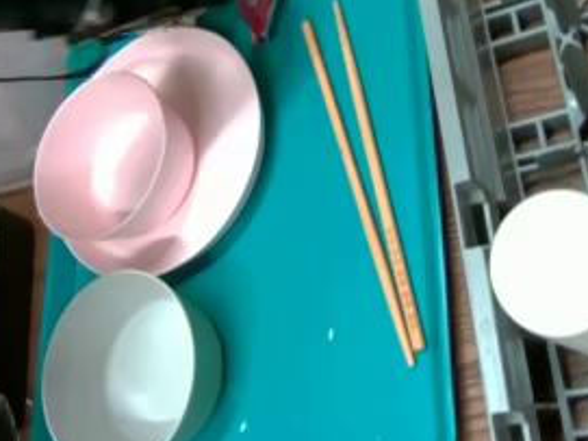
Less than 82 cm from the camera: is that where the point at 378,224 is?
Yes.

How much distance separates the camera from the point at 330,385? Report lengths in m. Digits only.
0.413

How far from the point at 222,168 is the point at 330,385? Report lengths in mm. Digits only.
157

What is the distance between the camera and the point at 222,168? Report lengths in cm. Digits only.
46.9

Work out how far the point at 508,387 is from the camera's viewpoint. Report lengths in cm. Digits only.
26.9

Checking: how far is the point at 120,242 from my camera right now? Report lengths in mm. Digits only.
479

